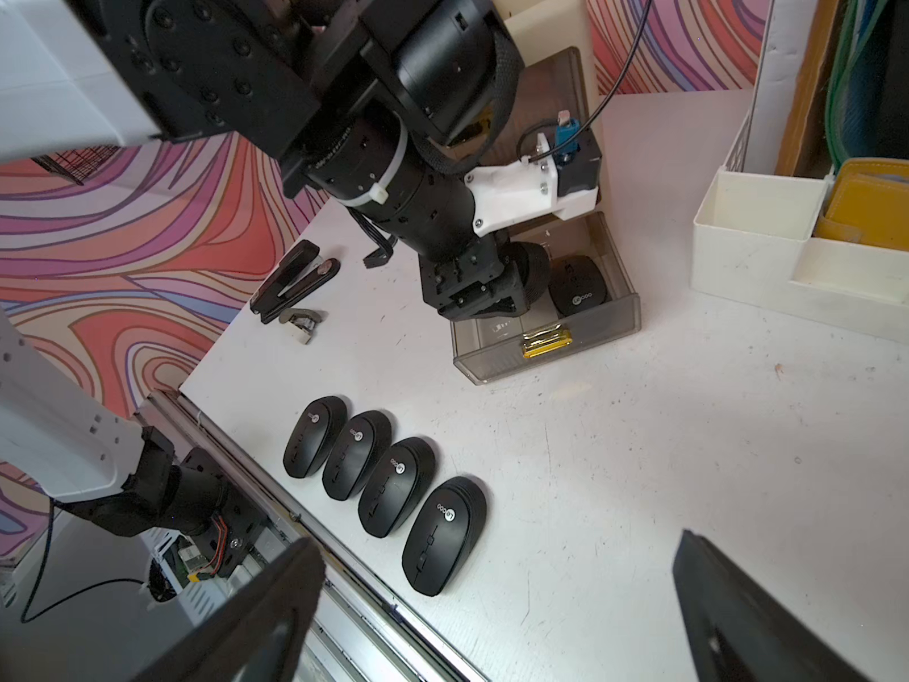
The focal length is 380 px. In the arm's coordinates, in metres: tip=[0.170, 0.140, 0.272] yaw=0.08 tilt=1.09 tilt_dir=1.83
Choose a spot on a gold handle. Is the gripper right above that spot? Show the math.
Gold handle: pixel (542, 342)
Where the gripper would land: (609, 599)
Gap right in the picture: about -0.035 m
Gap up in the picture: about 0.207 m
Picture right, in the arm's axes = (cos(yaw), sin(yaw)) = (cos(0.08), sin(0.08)) = (0.997, 0.080)
Picture up, in the arm's axes = (-sin(yaw), cos(yaw)) = (-0.080, 0.997)
Move = gap right * picture right + gap up * picture up = -0.035 * (0.997, 0.080) + 0.207 * (-0.080, 0.997) = (-0.051, 0.204) m
Target = tip + move = (0.170, 0.140) + (-0.051, 0.204) = (0.119, 0.344) m
Length of the move = sqrt((-0.051)^2 + 0.204^2) = 0.210 m
Lined up (within 0.02 m)? 0.210 >= 0.02, so no
